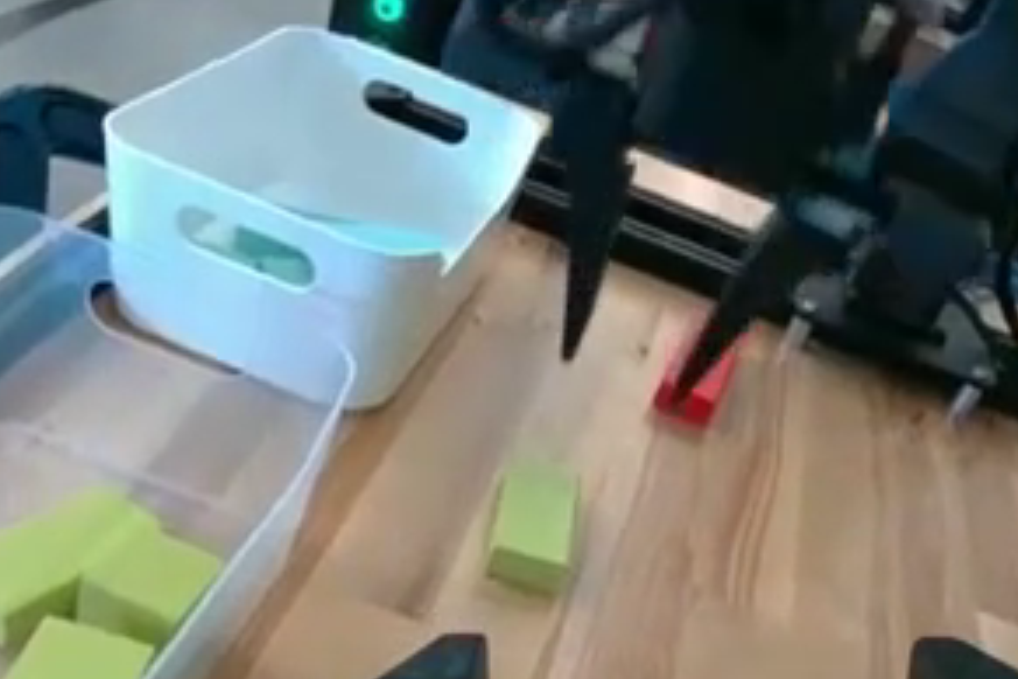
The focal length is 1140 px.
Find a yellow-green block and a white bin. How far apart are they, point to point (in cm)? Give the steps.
Yellow-green block: at (145, 579), depth ≈ 32.4 cm
White bin: at (302, 236), depth ≈ 41.9 cm
Difference in the image plane ≈ 12.1 cm
Depth difference = 41.9 - 32.4 = 9.5 cm
Distance = √(difference in the image plane² + depth difference²) = √(12.1² + 9.5²) = 15.4 cm
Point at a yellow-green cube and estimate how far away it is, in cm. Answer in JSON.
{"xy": [15, 572], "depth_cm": 32.8}
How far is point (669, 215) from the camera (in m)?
0.693
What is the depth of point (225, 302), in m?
0.447
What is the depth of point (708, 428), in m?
0.551
